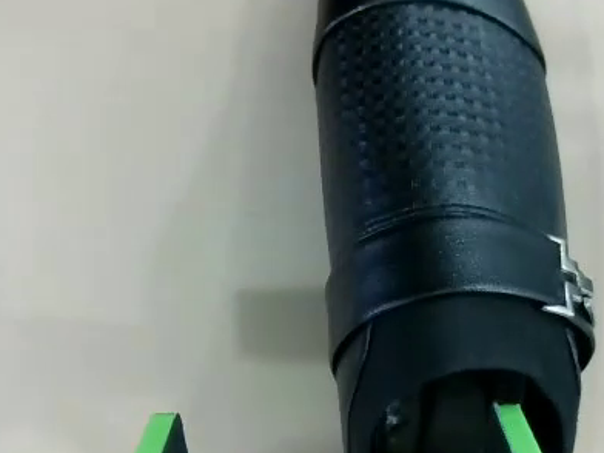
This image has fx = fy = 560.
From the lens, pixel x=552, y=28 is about 20.5 centimetres away.
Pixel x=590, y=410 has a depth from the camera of 22.1 centimetres.
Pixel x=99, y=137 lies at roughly 22.3 centimetres from the camera.
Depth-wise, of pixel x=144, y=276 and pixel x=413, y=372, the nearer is pixel x=413, y=372.
